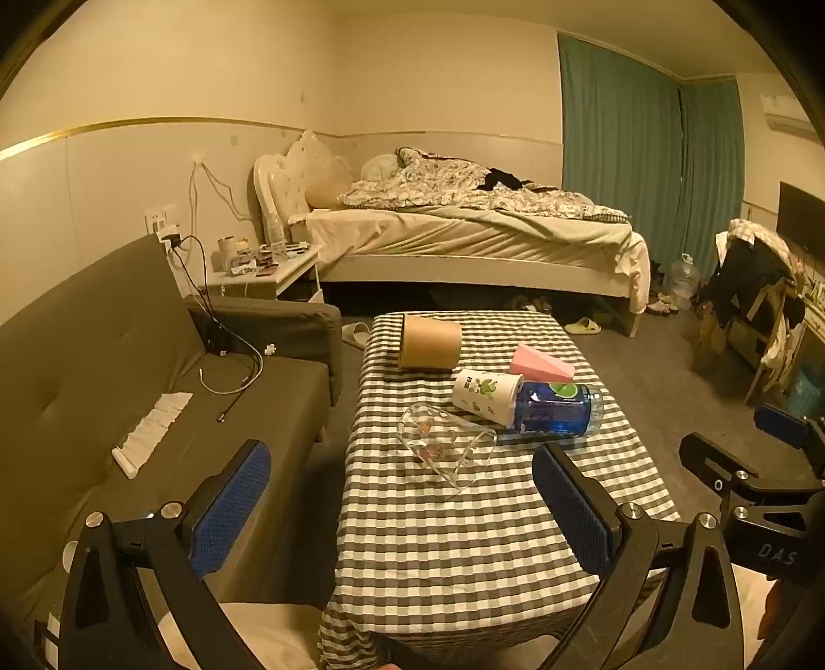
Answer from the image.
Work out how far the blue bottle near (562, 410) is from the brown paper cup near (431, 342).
Somewhere around 0.21 m.

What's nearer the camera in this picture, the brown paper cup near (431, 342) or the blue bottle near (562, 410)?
the blue bottle

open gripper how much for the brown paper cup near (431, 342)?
About 0.09 m.

